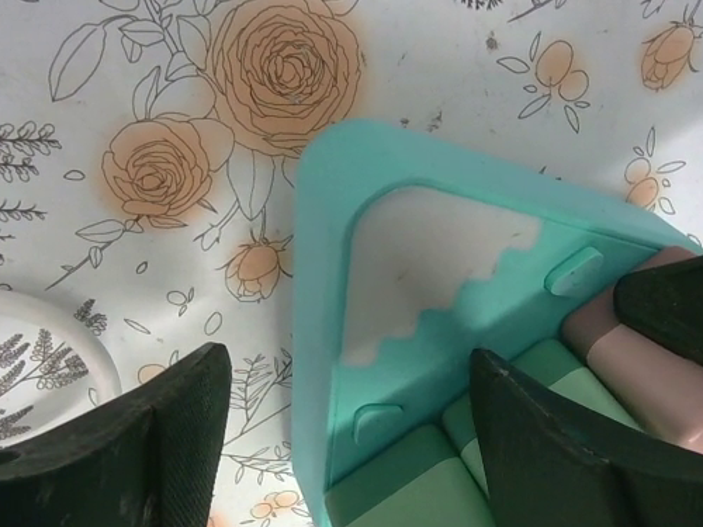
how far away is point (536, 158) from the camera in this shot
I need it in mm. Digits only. 174
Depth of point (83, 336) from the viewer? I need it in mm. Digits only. 148
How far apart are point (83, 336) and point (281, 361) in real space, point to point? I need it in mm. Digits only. 61
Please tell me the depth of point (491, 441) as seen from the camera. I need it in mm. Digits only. 120
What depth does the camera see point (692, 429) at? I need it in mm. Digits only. 121
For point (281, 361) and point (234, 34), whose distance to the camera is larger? point (281, 361)
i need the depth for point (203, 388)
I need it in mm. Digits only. 120
